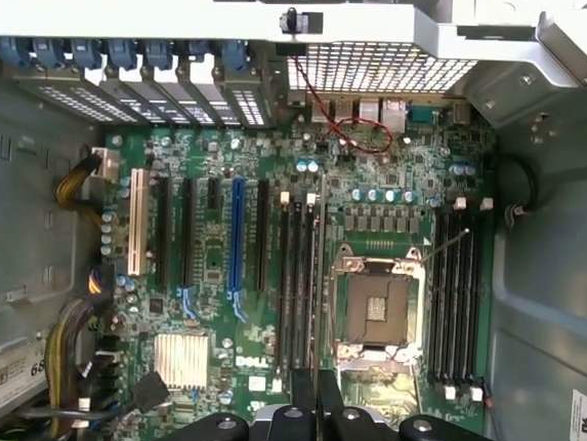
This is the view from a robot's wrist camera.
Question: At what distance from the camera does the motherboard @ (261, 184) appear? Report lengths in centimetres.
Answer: 32.6 centimetres.

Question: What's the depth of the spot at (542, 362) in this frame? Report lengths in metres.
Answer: 0.257 metres.

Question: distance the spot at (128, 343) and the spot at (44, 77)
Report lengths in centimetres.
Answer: 21.5 centimetres.

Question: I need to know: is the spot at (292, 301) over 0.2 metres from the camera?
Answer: Yes.

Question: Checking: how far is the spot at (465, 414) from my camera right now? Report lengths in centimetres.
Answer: 32.8 centimetres.

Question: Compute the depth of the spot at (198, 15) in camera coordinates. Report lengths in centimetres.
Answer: 18.2 centimetres.

